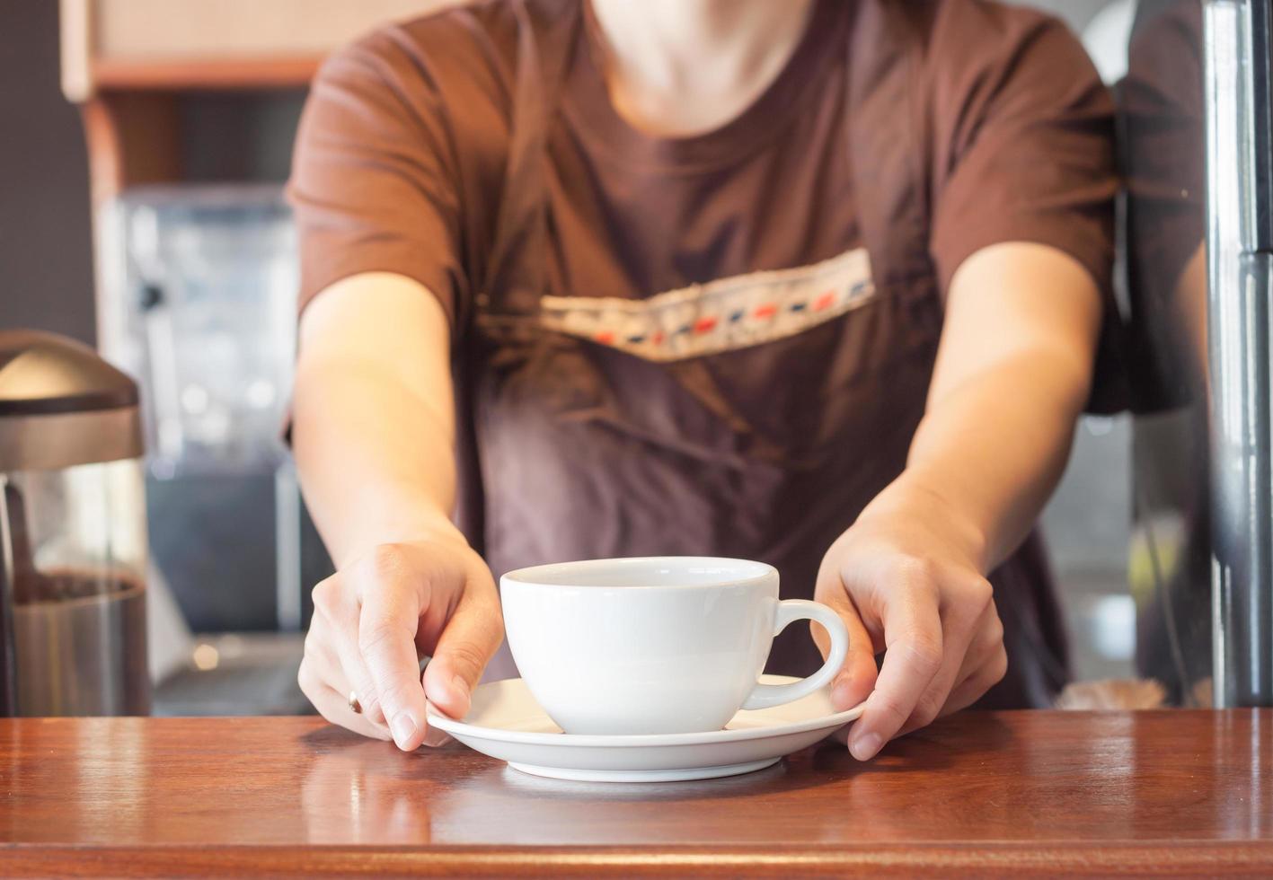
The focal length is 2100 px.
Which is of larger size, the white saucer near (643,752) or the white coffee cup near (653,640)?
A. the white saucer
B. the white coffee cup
A
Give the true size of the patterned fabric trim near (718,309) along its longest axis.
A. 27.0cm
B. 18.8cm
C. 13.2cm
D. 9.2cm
B
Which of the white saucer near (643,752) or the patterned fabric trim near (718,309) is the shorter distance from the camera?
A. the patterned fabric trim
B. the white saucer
B
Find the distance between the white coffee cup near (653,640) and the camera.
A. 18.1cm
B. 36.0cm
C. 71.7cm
C
